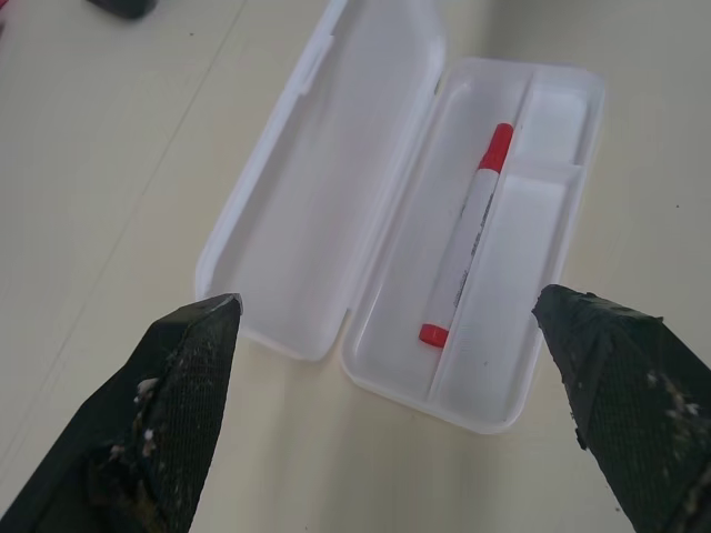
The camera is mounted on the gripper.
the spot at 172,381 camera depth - 2.6 inches
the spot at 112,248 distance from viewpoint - 12.2 inches
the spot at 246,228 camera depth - 6.4 inches
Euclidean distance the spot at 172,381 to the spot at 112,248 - 11.2 inches
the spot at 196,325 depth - 3.0 inches
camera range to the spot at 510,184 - 9.7 inches
